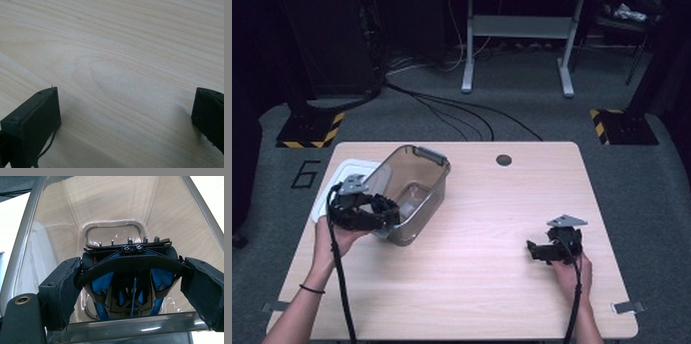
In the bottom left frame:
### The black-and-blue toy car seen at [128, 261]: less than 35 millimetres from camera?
Nope.

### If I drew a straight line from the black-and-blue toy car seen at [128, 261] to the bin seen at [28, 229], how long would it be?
Between the black-and-blue toy car seen at [128, 261] and the bin seen at [28, 229], the distance is 96 millimetres.

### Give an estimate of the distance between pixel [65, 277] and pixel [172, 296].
The distance from pixel [65, 277] to pixel [172, 296] is 195 millimetres.

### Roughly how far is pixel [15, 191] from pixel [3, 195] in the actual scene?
The real-world distance between pixel [15, 191] and pixel [3, 195] is approximately 99 millimetres.

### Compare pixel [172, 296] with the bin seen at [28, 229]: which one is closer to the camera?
Comparing pixel [172, 296] with the bin seen at [28, 229], the nearer to the camera is the bin seen at [28, 229].

